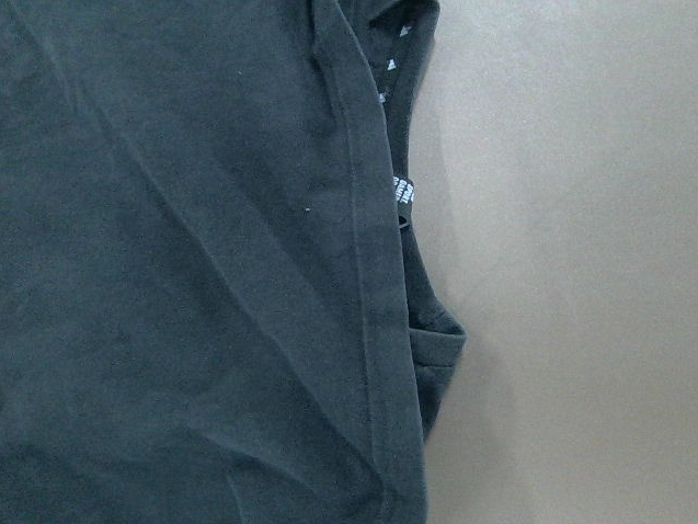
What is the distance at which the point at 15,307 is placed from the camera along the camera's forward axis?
28.0 centimetres

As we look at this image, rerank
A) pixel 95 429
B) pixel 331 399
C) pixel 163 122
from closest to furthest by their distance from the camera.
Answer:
pixel 331 399 → pixel 95 429 → pixel 163 122

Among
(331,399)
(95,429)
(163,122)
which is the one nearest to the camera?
(331,399)

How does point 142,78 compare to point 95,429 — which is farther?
point 142,78

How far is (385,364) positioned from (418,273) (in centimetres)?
5.0

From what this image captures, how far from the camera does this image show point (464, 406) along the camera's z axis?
0.806ft

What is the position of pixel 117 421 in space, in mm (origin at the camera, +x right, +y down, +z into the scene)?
(-115, 79, 251)

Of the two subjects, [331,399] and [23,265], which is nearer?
[331,399]

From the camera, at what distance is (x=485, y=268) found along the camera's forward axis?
255 millimetres

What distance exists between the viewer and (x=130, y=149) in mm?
280

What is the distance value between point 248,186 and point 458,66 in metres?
0.13

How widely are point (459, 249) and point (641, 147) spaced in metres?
0.10

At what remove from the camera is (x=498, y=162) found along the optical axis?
0.865 feet

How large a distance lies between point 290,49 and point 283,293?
0.14m

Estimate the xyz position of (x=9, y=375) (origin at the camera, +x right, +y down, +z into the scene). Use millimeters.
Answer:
(-181, 60, 269)

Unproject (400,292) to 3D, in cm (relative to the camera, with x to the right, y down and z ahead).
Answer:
(2.5, 1.4, 24.1)

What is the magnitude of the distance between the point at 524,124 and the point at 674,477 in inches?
7.17

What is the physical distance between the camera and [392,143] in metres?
0.27

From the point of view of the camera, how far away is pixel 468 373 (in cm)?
24.8

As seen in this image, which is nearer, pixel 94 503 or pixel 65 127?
pixel 94 503

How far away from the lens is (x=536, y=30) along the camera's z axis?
0.27 meters

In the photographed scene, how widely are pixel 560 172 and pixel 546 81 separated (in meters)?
0.05

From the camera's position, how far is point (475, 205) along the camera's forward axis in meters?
0.26
